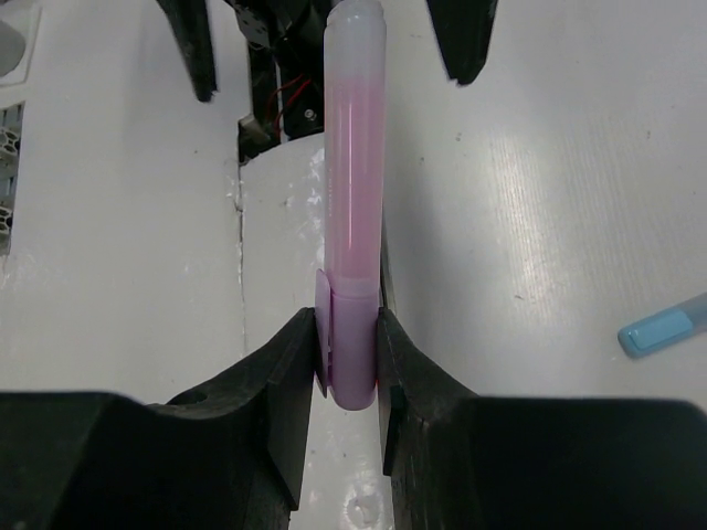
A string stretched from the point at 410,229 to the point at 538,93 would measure 174mm.
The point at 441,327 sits 384mm from the camera.
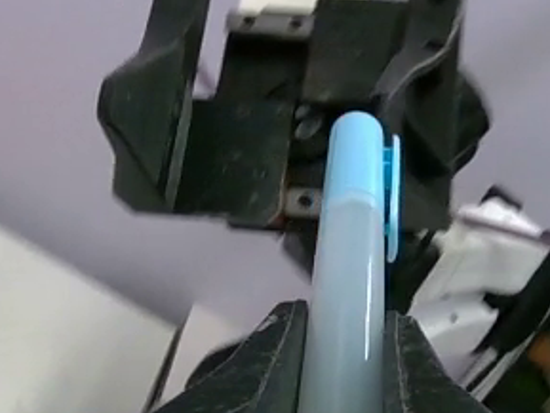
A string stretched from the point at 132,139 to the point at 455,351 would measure 409mm.
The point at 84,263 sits 799mm from the camera.
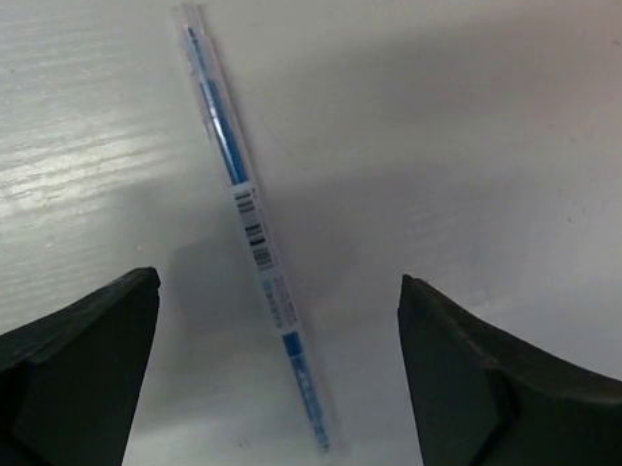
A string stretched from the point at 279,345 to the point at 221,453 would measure 41mm.
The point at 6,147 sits 148mm from the camera.
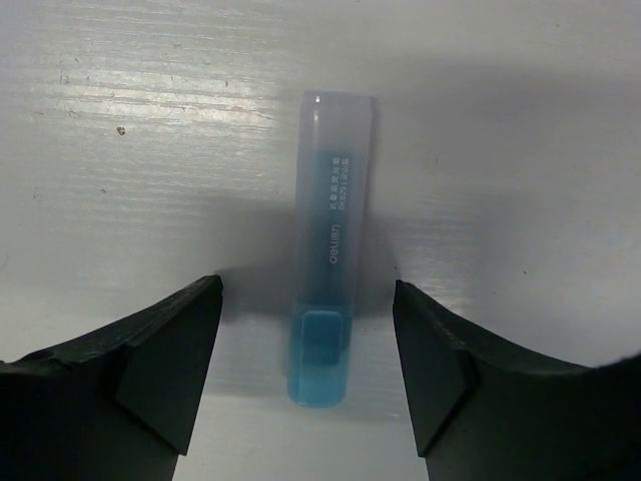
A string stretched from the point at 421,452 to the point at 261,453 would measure 94mm.
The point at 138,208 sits 142mm from the camera.
